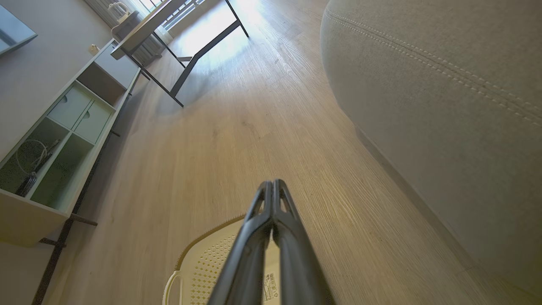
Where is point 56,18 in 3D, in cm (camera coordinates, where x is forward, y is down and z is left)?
(193.6, -132.5, 212.4)

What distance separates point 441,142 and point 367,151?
1.209ft

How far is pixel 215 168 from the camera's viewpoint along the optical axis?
0.869m

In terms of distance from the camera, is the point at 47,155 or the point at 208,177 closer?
the point at 208,177

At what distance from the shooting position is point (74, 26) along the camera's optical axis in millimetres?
2104

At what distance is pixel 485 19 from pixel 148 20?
132.5cm

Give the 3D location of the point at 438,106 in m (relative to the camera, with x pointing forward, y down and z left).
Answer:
(0.192, -0.043, -0.156)

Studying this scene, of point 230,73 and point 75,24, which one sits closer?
point 230,73

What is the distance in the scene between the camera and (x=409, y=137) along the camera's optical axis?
0.858 ft

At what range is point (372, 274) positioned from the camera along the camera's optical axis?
40.9 cm

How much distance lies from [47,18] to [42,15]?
0.043 m

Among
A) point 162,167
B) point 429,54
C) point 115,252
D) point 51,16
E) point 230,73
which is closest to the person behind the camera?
point 429,54

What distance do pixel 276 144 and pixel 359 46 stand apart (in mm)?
488

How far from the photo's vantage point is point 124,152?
152.2 cm

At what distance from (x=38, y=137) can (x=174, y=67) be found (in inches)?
51.28

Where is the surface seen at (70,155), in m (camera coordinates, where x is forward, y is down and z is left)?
(1.348, 0.025, 1.326)

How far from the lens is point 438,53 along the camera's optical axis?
0.625 ft

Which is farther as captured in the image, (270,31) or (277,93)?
(270,31)

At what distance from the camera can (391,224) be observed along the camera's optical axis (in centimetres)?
44.1

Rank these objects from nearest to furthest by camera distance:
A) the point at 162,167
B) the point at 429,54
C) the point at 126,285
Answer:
the point at 429,54 → the point at 126,285 → the point at 162,167

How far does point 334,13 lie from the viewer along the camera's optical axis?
1.205 ft

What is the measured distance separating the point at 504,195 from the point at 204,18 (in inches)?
135.13

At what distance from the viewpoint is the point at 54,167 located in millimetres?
1347
